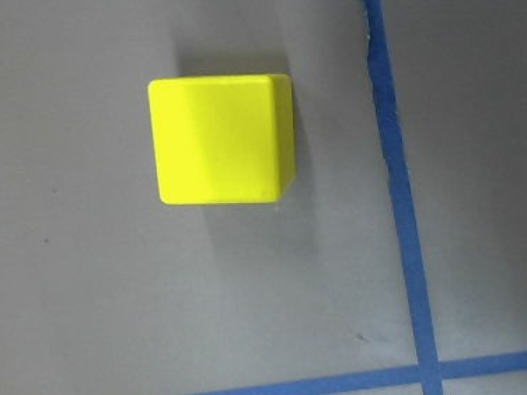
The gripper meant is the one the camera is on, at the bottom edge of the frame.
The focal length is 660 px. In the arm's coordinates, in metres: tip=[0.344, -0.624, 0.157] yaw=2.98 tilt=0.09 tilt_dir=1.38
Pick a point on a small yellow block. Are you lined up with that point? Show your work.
Small yellow block: pixel (222, 129)
Going straight down, the gripper lands at: (395, 204)
Error right in the image ≈ -0.069 m
Error up in the image ≈ 0.044 m
Image right, in the arm's axes = (cos(yaw), sin(yaw)) = (cos(2.98), sin(2.98)) = (-0.987, 0.161)
Image up, in the arm's axes = (-sin(yaw), cos(yaw)) = (-0.161, -0.987)
Move = error right × image right + error up × image up = -0.069 × (-0.987, 0.161) + 0.044 × (-0.161, -0.987) = (0.061, -0.055) m
Goal = tip + move = (0.344, -0.624) + (0.061, -0.055) = (0.405, -0.679) m
Length of the move = √(0.061² + (-0.055)²) = 0.082 m
Lined up (within 0.02 m)? 0.082 ≥ 0.02, so no
